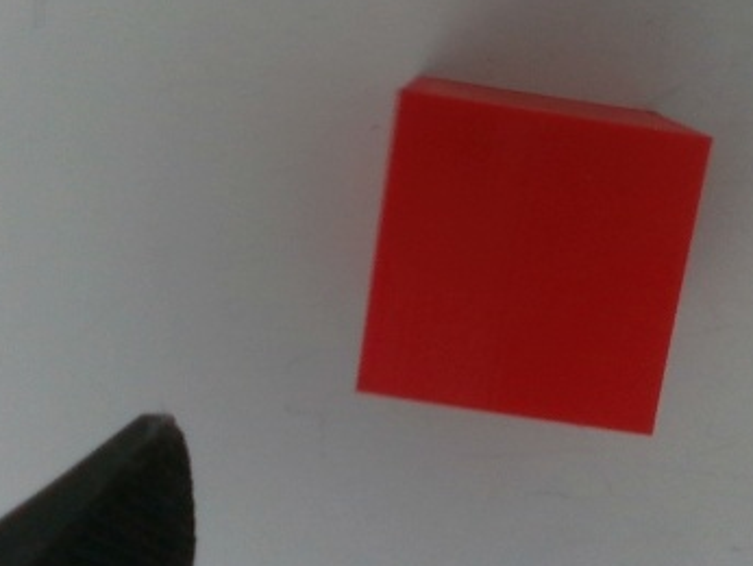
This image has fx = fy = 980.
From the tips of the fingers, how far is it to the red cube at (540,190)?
5.1cm
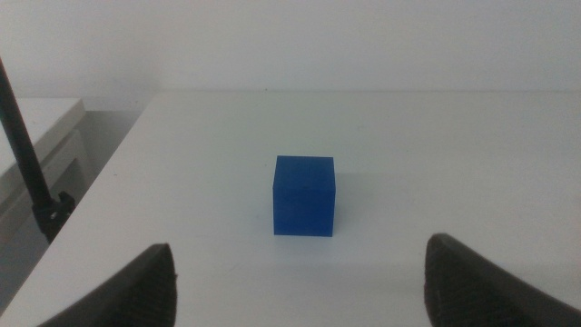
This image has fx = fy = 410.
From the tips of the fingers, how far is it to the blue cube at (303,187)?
20.6cm
